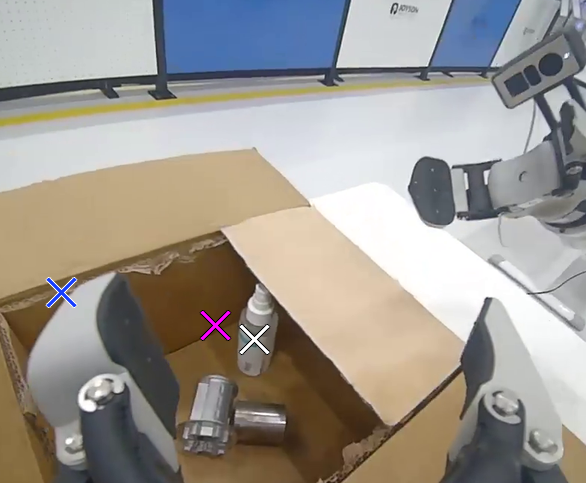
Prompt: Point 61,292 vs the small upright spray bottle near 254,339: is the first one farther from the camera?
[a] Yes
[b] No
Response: b

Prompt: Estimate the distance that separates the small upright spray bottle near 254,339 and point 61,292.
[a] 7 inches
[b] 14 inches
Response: a

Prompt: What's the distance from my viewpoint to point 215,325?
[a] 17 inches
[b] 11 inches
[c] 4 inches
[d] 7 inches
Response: a

